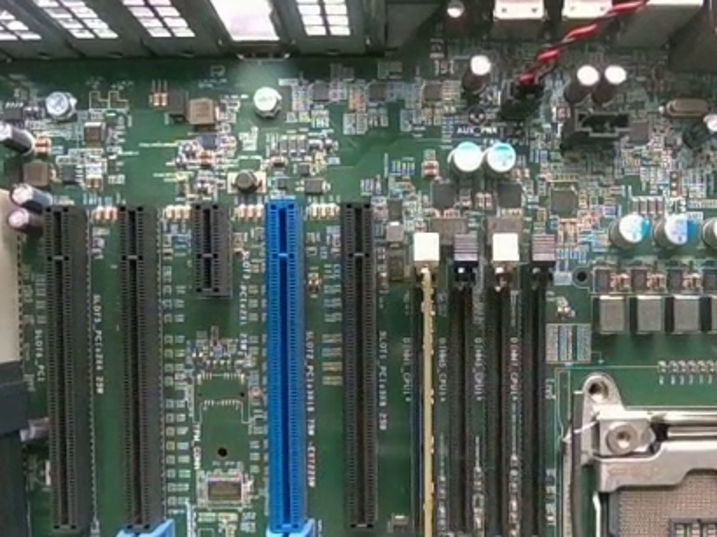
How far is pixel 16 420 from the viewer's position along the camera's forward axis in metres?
0.182

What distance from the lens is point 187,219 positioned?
199 mm

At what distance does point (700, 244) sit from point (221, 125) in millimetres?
140

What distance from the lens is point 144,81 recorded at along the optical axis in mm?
202

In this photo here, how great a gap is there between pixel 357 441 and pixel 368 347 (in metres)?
0.026

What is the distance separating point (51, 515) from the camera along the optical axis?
0.188m

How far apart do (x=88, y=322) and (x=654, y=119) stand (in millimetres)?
170

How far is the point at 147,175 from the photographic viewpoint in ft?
0.659

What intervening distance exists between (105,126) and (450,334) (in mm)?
114

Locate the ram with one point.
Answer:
(429, 404)

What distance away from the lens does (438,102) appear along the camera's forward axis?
0.649ft

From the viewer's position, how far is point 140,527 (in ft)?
0.609

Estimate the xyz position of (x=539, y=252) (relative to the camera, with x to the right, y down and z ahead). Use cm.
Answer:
(4.6, -0.4, 17.5)

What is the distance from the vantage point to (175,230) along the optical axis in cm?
20.0

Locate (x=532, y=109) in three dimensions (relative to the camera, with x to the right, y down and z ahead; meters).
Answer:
(0.048, -0.044, 0.192)
